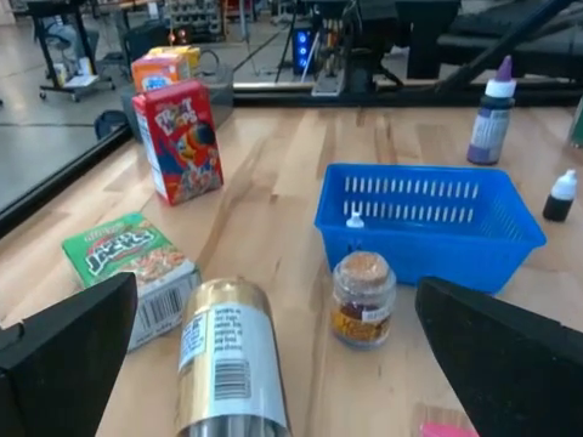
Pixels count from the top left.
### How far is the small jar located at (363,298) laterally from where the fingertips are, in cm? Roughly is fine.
8 cm to the right or so.

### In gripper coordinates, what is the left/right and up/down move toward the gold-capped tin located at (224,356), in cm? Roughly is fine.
To line the gripper up with the gold-capped tin located at (224,356) in its own frame, it should move 2 cm to the left and 10 cm down.

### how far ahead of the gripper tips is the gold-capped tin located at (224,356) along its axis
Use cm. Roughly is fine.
The gold-capped tin located at (224,356) is 9 cm ahead.

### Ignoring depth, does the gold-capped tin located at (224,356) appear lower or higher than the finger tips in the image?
In the image, the gold-capped tin located at (224,356) appears lower than the finger tips.

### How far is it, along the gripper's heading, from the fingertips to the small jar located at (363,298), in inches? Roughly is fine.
About 6 in along the axis.

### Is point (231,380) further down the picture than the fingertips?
Yes.

